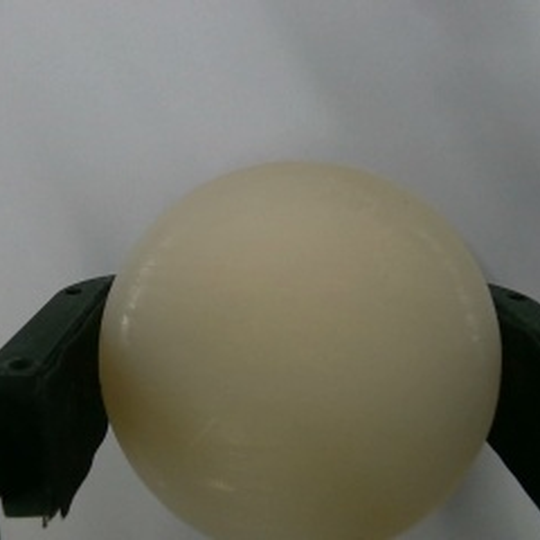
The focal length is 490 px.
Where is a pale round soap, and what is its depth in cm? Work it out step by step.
Pixel: (300, 345)
Endpoints: (102, 351), (498, 351)
Apparent size = 498 - 102 = 396 px
Physical size: about 6.3 cm
Depth = focal length * physical size / apparent size = 490 * 6.3 / 396 = 7.8 cm
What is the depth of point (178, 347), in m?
0.076
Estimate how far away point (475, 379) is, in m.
0.076
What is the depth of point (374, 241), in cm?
7.5
